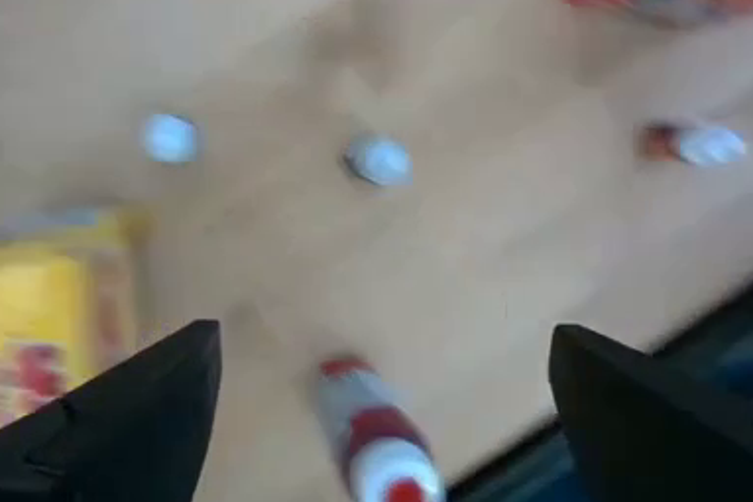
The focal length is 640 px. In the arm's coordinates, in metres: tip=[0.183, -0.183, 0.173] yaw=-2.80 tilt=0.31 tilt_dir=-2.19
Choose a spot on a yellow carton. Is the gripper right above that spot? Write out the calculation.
Yellow carton: pixel (14, 341)
Spot straight below the gripper: (244, 214)
Error right in the image ~ -0.074 m
Error up in the image ~ -0.016 m
Image right, in the arm's axes = (cos(yaw), sin(yaw)) = (cos(-2.80), sin(-2.80)) = (-0.942, -0.335)
Image up, in the arm's axes = (-sin(yaw), cos(yaw)) = (0.335, -0.942)
Move = error right * image right + error up * image up = -0.074 * (-0.942, -0.335) + (-0.016) * (0.335, -0.942) = (0.064, 0.040) m
Target = tip + move = (0.183, -0.183) + (0.064, 0.040) = (0.247, -0.143) m
Length of the move = sqrt(0.064**2 + 0.040**2) = 0.075 m
Lined up (within 0.02 m)? 0.075 >= 0.02, so no
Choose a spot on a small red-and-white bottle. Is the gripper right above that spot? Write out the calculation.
Small red-and-white bottle: pixel (378, 451)
Spot straight below the gripper: (244, 214)
Error right in the image ~ 0.032 m
Error up in the image ~ -0.071 m
Image right, in the arm's axes = (cos(yaw), sin(yaw)) = (cos(-2.80), sin(-2.80)) = (-0.942, -0.335)
Image up, in the arm's axes = (-sin(yaw), cos(yaw)) = (0.335, -0.942)
Move = error right * image right + error up * image up = 0.032 * (-0.942, -0.335) + (-0.071) * (0.335, -0.942) = (-0.054, 0.056) m
Target = tip + move = (0.183, -0.183) + (-0.054, 0.056) = (0.129, -0.127) m
Length of the move = sqrt((-0.054)**2 + 0.056**2) = 0.078 m
Lined up (within 0.02 m)? 0.078 >= 0.02, so no
